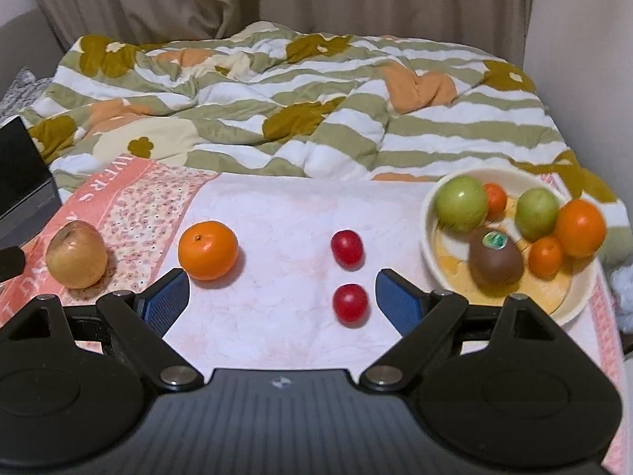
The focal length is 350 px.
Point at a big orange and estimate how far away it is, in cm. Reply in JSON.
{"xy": [208, 246], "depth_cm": 31.1}
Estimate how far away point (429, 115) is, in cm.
81.3
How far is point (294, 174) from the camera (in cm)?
64.6
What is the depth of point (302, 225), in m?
0.366
